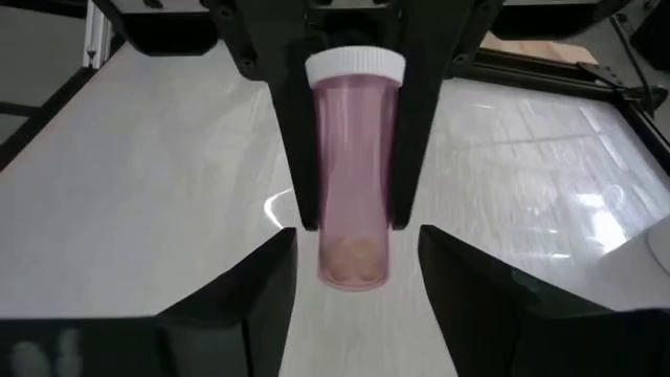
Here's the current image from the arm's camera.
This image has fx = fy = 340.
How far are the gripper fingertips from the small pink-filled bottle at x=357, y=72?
5.4 cm

